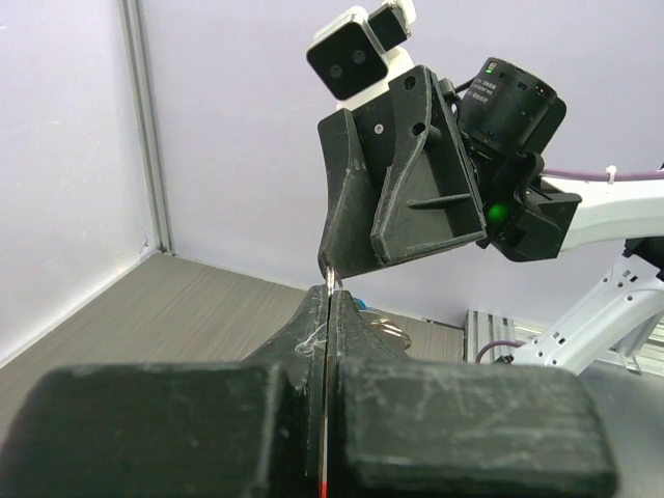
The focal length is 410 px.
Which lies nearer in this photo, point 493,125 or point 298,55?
point 493,125

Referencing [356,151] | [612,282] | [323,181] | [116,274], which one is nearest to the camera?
[356,151]

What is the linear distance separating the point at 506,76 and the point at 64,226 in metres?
0.745

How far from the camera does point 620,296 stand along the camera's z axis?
453mm

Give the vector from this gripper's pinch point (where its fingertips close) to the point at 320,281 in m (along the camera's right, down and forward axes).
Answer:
(-0.025, 0.052, 0.767)

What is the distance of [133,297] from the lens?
2.625 feet

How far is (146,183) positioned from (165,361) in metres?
0.423

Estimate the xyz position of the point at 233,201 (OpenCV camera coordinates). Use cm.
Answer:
(-21.3, -10.6, 88.0)

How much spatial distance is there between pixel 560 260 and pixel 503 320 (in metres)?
0.167

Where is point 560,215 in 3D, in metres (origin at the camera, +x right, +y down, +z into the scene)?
(0.183, -0.028, 0.322)

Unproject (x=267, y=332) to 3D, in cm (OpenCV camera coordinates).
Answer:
(-11.9, 15.0, 74.6)

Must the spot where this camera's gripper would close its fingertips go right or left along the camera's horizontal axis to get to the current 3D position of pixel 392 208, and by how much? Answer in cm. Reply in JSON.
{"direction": "right", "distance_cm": 2.8}

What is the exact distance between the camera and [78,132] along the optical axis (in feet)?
2.298

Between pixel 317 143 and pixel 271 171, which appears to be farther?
pixel 271 171

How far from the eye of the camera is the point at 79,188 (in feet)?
2.390

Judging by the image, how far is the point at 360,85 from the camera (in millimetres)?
263

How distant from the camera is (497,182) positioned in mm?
308

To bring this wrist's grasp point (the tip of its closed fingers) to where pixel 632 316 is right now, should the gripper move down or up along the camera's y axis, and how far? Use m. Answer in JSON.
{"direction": "down", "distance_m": 0.057}

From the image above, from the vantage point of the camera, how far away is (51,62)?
62.7cm

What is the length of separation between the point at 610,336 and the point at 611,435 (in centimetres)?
25.7

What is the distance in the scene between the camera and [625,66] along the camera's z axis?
57.5 cm

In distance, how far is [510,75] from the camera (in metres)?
0.267

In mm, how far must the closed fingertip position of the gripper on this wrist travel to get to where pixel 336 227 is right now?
47

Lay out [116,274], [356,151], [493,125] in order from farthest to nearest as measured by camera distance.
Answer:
1. [116,274]
2. [493,125]
3. [356,151]

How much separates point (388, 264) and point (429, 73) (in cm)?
11.5

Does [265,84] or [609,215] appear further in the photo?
[265,84]

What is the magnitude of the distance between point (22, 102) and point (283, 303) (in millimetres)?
539
